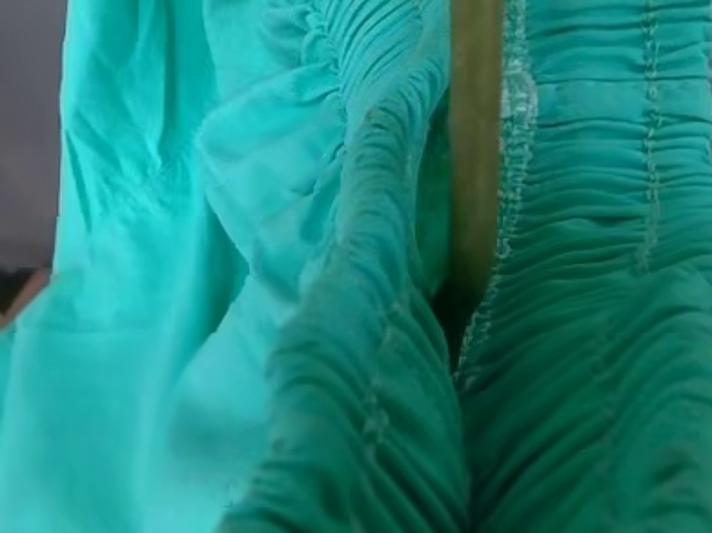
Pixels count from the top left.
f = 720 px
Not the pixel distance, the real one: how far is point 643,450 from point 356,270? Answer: 3.4 centimeters
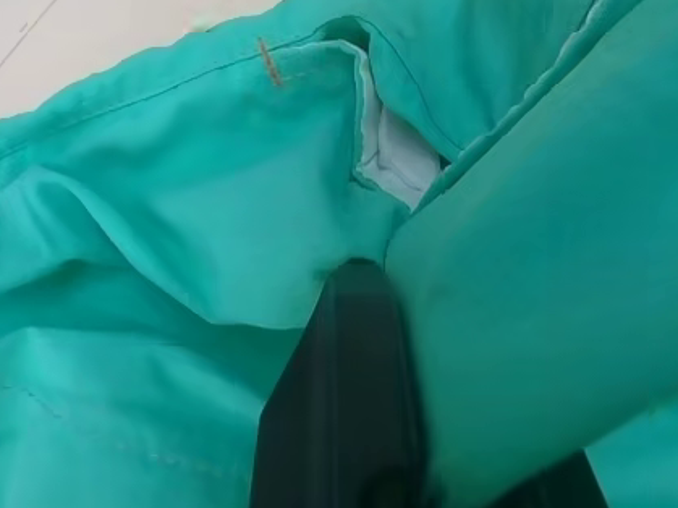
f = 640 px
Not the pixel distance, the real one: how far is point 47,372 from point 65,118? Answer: 5.4 centimeters
